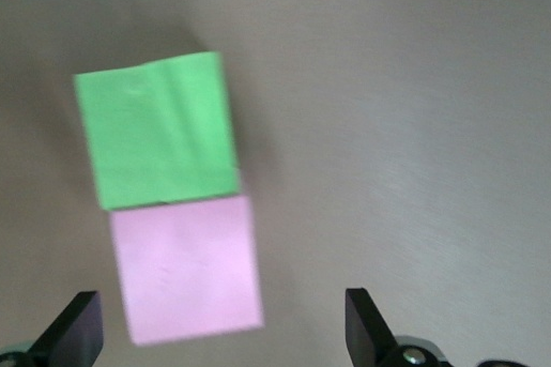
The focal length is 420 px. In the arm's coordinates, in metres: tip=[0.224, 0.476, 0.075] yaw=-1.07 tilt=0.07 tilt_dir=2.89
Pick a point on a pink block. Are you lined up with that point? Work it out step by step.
Pink block: pixel (186, 259)
Where the gripper would land: (229, 269)
Offset right in the picture ≈ -0.019 m
Offset up in the picture ≈ 0.005 m
Picture right, in the arm's axes = (cos(yaw), sin(yaw)) = (cos(-1.07), sin(-1.07)) = (0.480, -0.877)
Picture up, in the arm's axes = (-sin(yaw), cos(yaw)) = (0.877, 0.480)
Move = offset right × picture right + offset up × picture up = -0.019 × (0.480, -0.877) + 0.005 × (0.877, 0.480) = (-0.005, 0.019) m
Goal = tip + move = (0.224, 0.476) + (-0.005, 0.019) = (0.219, 0.495) m
Length of the move = √((-0.005)² + 0.019²) = 0.01965 m
Lined up (within 0.02 m)? 0.01965 < 0.02, so yes
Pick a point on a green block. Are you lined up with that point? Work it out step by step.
Green block: pixel (155, 116)
Where the gripper would land: (229, 269)
Offset right in the picture ≈ -0.029 m
Offset up in the picture ≈ 0.070 m
Picture right, in the arm's axes = (cos(yaw), sin(yaw)) = (cos(-1.07), sin(-1.07)) = (0.480, -0.877)
Picture up, in the arm's axes = (-sin(yaw), cos(yaw)) = (0.877, 0.480)
Move = offset right × picture right + offset up × picture up = -0.029 × (0.480, -0.877) + 0.070 × (0.877, 0.480) = (0.047, 0.059) m
Goal = tip + move = (0.224, 0.476) + (0.047, 0.059) = (0.271, 0.535) m
Length of the move = √(0.047² + 0.059²) = 0.075 m
Lined up (within 0.02 m)? 0.075 ≥ 0.02, so no
